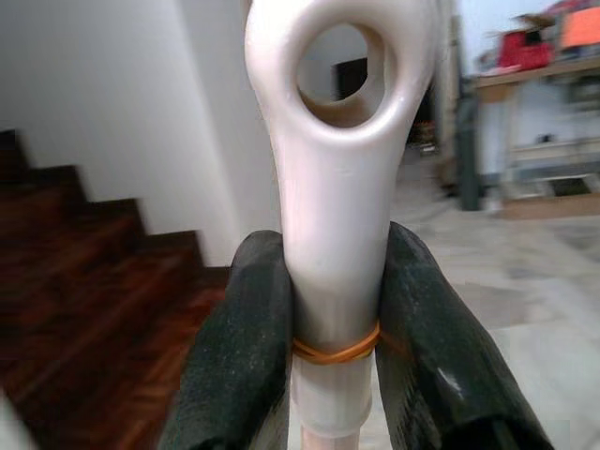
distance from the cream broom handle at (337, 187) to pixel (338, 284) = 20 millimetres
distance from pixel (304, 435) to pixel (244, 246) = 58 millimetres
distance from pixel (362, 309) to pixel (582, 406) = 1076 millimetres
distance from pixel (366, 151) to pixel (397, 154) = 7 millimetres
